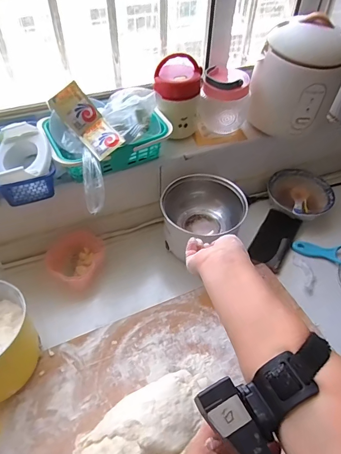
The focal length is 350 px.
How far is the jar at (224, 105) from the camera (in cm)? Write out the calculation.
Edge pixels: (220, 65), (220, 136)
True size ≈ 15.5 cm
Size in the image = 136 - 65 = 71 px
Distance from the camera = focal length × true size / size in the image = 350 × 15.5 / 71 = 76.4 cm
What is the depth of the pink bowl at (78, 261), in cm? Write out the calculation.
Edge pixels: (93, 233), (59, 283)
True size ≈ 12.4 cm
Size in the image = √((93 - 59)² + (283 - 233)²) = 60 px
Distance from the camera = focal length × true size / size in the image = 350 × 12.4 / 60 = 72.3 cm
